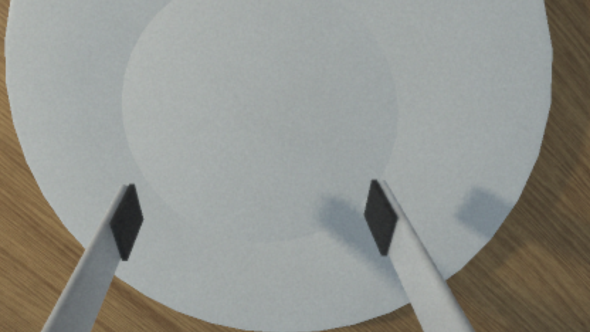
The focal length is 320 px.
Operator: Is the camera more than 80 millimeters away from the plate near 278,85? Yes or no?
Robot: Yes
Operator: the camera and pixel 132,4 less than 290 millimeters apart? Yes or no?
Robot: Yes
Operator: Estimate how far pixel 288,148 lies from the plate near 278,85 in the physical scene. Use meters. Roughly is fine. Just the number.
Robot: 0.04
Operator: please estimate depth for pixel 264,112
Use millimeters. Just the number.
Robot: 171
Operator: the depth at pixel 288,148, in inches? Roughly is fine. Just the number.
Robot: 7
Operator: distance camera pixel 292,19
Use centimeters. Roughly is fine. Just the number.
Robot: 15
